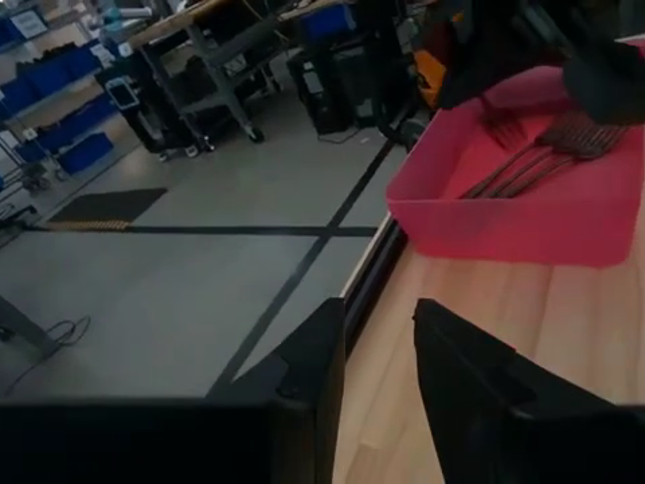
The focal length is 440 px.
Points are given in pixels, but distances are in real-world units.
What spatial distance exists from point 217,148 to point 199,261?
1.70 m

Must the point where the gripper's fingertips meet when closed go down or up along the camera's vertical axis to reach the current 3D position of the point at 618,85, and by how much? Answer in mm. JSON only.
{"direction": "up", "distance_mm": 90}

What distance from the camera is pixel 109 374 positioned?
1903mm

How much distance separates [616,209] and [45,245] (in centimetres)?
408.4

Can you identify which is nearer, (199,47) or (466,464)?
(466,464)

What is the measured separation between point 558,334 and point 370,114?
2.69m

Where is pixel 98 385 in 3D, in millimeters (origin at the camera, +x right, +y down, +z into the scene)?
(-940, 603, 1874)

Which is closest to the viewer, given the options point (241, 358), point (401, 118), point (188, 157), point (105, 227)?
point (241, 358)

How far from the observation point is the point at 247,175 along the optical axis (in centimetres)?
305.3

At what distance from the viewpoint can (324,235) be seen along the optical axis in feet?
6.77

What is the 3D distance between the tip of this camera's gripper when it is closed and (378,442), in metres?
0.20

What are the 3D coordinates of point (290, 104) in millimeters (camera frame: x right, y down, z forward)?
(-276, -1232, 3921)

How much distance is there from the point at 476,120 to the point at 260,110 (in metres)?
3.87

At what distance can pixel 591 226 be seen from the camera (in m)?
0.28

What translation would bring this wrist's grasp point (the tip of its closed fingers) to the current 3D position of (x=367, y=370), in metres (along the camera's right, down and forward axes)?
(0.017, 0.075, 0.210)

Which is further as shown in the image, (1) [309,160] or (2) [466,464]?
(1) [309,160]

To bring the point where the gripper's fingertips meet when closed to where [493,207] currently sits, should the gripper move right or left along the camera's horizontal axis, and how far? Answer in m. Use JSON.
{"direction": "right", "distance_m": 0.108}

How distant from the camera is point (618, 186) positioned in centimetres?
35.1

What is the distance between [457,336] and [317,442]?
0.111 ft

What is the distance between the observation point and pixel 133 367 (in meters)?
1.87

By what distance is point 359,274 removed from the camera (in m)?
0.38

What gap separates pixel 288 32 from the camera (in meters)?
3.86

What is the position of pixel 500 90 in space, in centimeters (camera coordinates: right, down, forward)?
(20.8, -17.6, 49.4)

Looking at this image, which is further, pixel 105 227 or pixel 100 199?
pixel 100 199

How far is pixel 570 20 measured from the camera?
0.21 m

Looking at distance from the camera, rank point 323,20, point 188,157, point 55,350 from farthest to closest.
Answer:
1. point 188,157
2. point 323,20
3. point 55,350

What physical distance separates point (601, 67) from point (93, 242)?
3501 mm
